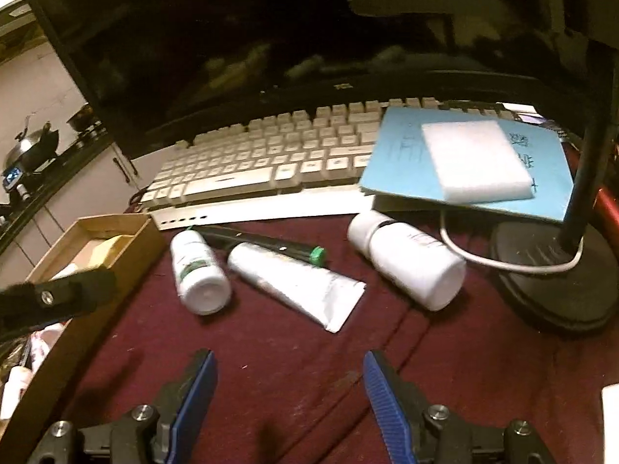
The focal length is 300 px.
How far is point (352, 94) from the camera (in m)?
0.28
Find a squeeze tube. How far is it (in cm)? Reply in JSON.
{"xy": [301, 287], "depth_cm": 18.8}
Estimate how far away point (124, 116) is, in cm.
35.3
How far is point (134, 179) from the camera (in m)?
1.12
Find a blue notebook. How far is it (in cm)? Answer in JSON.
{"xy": [401, 155], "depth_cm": 21.4}
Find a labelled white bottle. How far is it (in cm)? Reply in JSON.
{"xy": [198, 277], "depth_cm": 19.2}
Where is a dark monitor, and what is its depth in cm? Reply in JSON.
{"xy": [293, 31], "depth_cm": 23.4}
